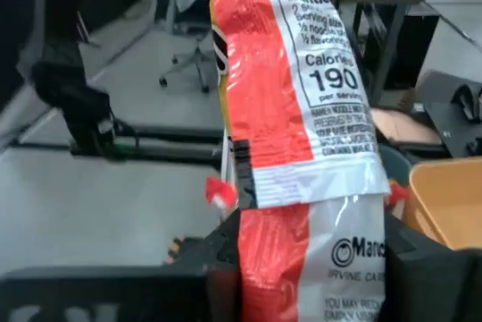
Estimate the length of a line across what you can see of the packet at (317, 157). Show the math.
Physical size ≈ 3.3 cm
Opposite edges: (235, 166), (376, 151)
Apparent size = √((376 - 235)² + (166 - 151)²) = 142 px
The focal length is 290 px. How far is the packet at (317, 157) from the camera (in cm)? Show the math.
Depth = focal length · physical size / apparent size = 290 · 3.3 / 142 = 6.7 cm
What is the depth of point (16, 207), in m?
1.473
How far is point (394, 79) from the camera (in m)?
2.016
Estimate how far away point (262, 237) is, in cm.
6.4
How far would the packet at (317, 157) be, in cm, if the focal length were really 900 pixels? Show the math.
Depth = focal length · physical size / apparent size = 900 · 3.3 / 142 = 20.9 cm
